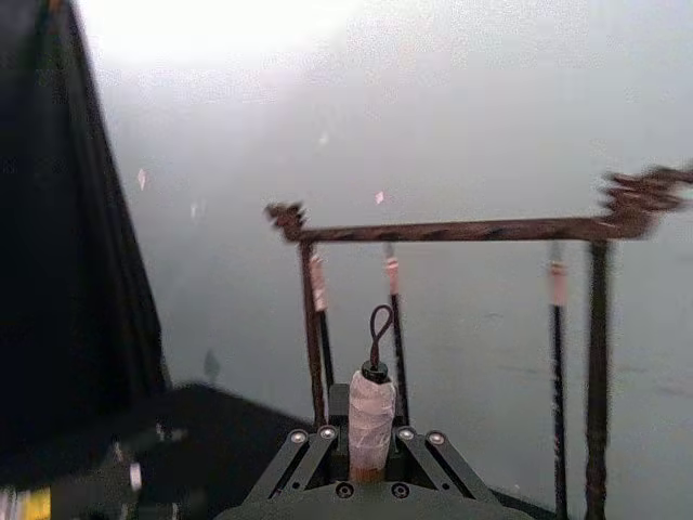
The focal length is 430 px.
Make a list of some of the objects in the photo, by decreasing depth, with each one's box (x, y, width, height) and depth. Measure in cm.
- black curtain: [0, 0, 166, 454]; 90.9 cm
- brown wooden brush stand: [265, 167, 428, 353]; 22.9 cm

